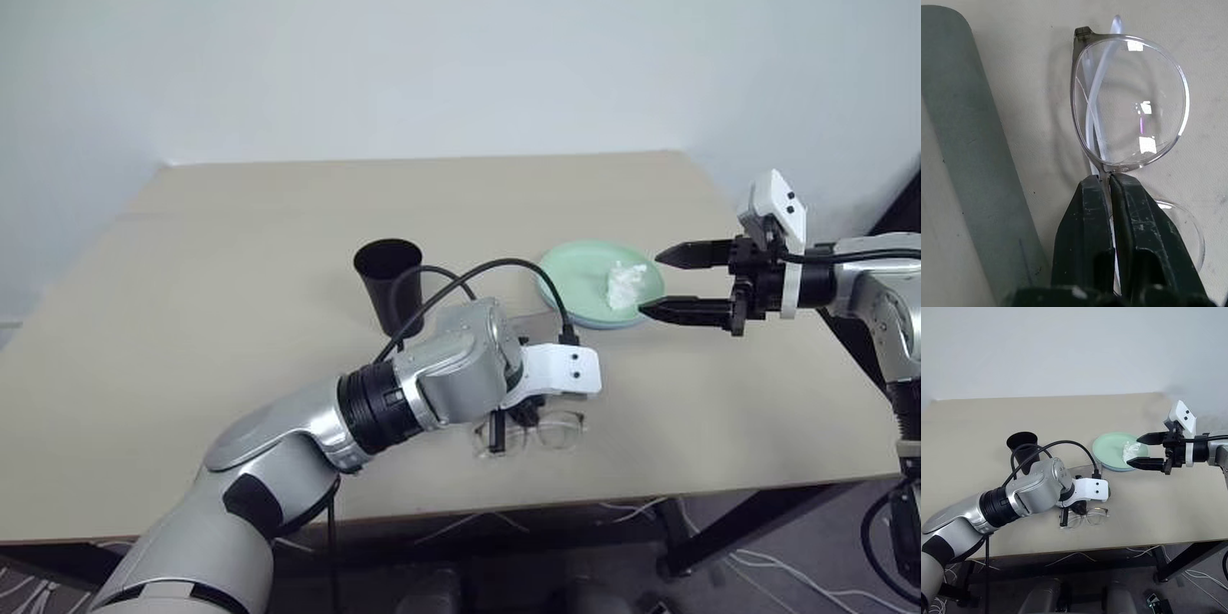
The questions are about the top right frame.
Query: What's the distance from my viewpoint to the surface at (1127, 86)?
Result: The surface at (1127, 86) sits about 0.112 m away.
Query: What's the depth to the surface at (1029, 278)?
Result: Its depth is about 0.103 m.
Query: Would you say the surface at (1140, 253) or the surface at (1013, 153) is farther from the camera?
Result: The surface at (1013, 153) is the more distant one.
Query: From where this photo was taken, how far away is the surface at (963, 30)?
Result: The camera is 0.109 m from the surface at (963, 30).
Query: From where this photo was taken, how far away is the surface at (1166, 162)?
Result: Its depth is about 0.114 m.
Query: Give the depth of the surface at (994, 46) relative to the camera.
Result: It's roughly 0.114 m from the lens.
Query: Distance of the surface at (1029, 278) relative to the surface at (1140, 253)?
Result: Roughly 0.060 m in a straight line.
